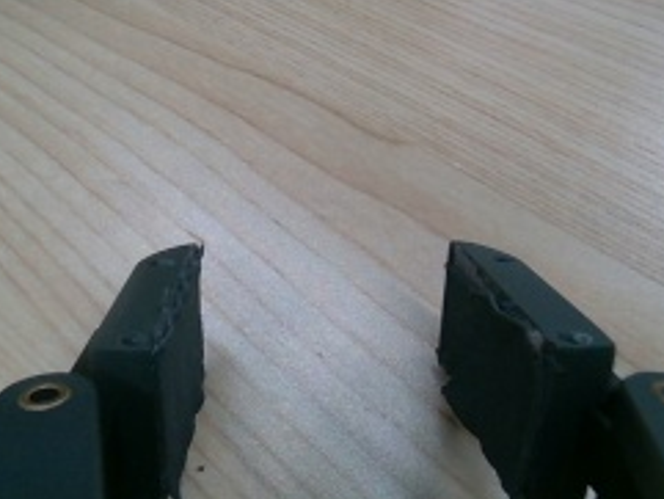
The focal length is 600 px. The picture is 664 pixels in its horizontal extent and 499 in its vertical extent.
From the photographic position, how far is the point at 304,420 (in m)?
0.108

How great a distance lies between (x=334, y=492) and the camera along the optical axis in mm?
102

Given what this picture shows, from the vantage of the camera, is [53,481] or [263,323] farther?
[263,323]

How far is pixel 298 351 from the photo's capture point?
0.378 feet

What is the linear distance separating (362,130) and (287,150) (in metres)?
0.019

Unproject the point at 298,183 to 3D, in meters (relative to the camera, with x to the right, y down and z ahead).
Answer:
(-0.008, -0.015, 0.137)

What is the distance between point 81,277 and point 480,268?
8.3 centimetres

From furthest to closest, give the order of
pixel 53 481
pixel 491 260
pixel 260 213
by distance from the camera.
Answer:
pixel 260 213
pixel 491 260
pixel 53 481

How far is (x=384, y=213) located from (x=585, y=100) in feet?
0.195

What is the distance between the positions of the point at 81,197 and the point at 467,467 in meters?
0.099

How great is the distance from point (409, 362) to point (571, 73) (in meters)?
0.089

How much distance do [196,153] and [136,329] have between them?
80 millimetres

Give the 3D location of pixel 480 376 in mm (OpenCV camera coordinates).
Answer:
(20, 17, 84)

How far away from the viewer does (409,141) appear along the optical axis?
0.472 feet

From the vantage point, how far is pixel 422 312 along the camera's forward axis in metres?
0.120

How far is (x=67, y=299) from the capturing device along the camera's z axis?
120 millimetres

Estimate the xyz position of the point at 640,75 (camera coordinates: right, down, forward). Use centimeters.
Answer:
(7.5, -4.3, 15.5)

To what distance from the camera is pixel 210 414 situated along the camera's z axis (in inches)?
4.26

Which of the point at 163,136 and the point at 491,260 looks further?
the point at 163,136

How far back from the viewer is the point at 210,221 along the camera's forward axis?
131 millimetres

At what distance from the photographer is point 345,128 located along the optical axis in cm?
14.6

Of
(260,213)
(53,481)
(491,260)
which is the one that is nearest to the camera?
(53,481)
